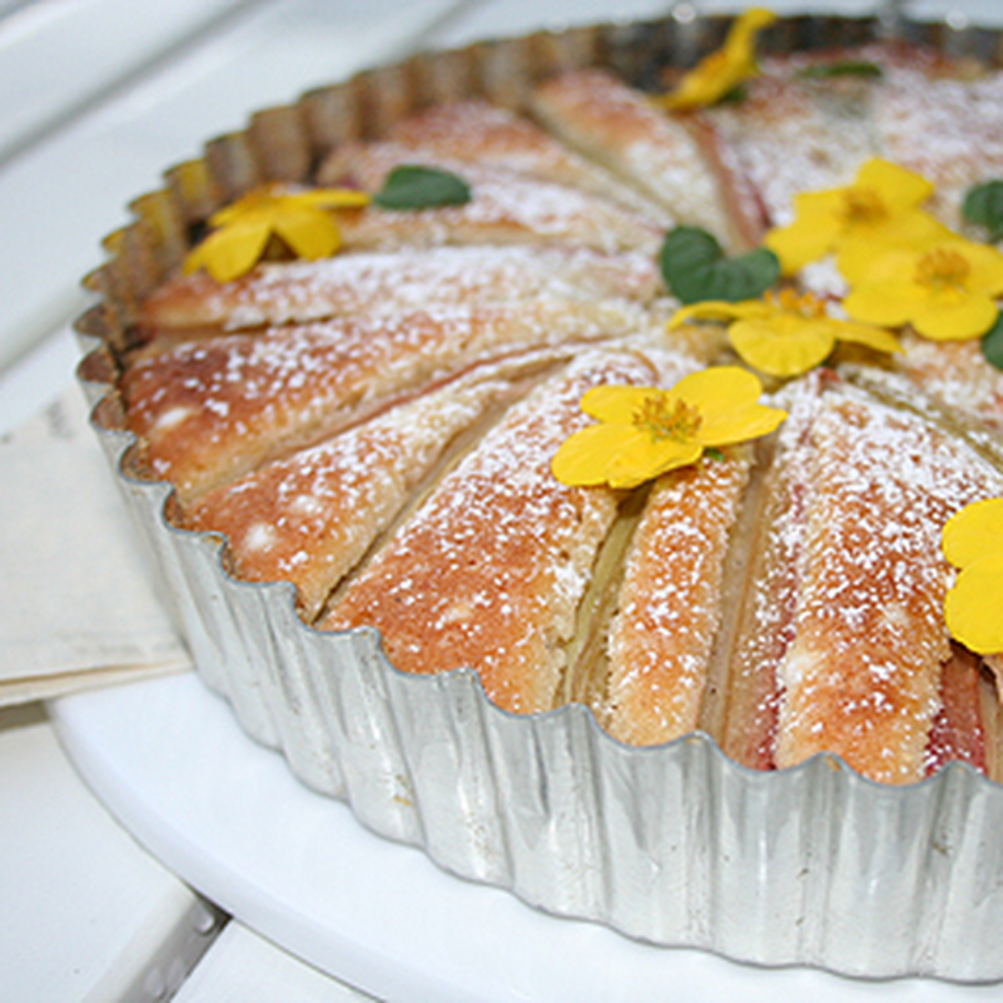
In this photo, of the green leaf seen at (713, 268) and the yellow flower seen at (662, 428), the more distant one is the green leaf.
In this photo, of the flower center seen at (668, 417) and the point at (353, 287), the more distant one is the point at (353, 287).
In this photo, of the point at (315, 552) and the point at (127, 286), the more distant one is the point at (127, 286).
